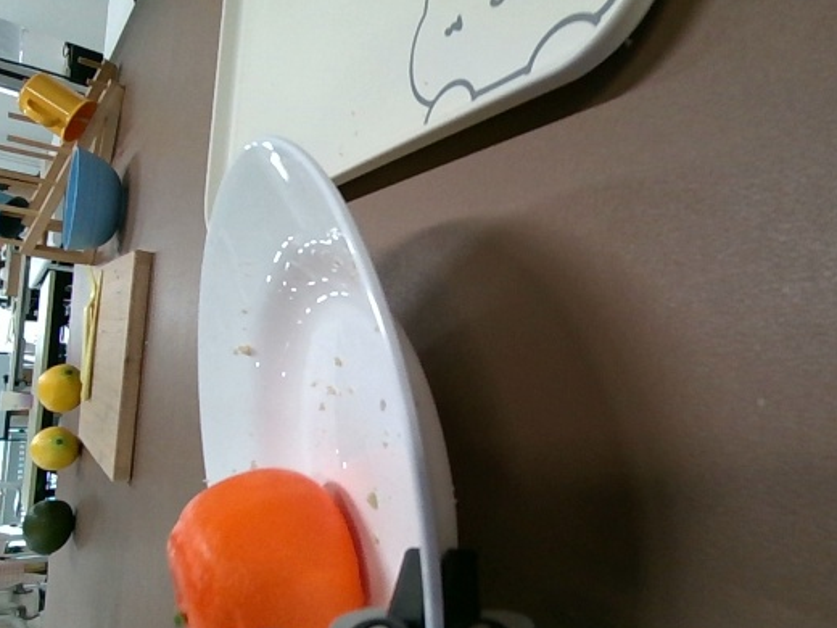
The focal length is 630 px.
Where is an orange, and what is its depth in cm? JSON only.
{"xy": [263, 553], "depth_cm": 19.2}
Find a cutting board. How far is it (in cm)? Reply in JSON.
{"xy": [108, 411], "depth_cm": 68.5}
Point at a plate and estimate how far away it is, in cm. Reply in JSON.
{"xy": [309, 371], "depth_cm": 25.6}
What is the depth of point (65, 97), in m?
0.888
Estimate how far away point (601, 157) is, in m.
0.166
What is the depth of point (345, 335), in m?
0.235
